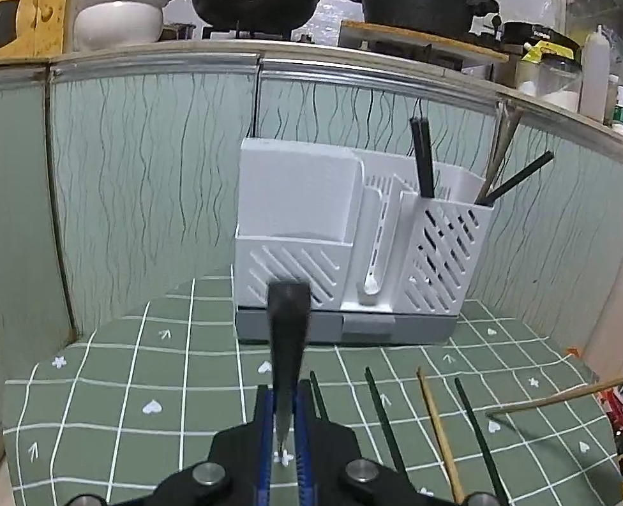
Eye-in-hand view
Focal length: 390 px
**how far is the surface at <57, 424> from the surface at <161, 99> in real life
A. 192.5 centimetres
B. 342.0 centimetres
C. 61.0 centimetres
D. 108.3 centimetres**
C

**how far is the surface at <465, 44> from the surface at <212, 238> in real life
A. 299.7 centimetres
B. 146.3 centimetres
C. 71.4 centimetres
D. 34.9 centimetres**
C

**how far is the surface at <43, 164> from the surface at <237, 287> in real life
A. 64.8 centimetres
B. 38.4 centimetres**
A

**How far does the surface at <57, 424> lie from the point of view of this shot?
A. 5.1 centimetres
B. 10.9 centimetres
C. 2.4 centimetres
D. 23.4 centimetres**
D

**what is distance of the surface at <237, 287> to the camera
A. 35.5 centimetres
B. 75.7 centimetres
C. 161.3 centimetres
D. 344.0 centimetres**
A

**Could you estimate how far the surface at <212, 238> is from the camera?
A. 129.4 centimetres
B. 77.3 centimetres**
B

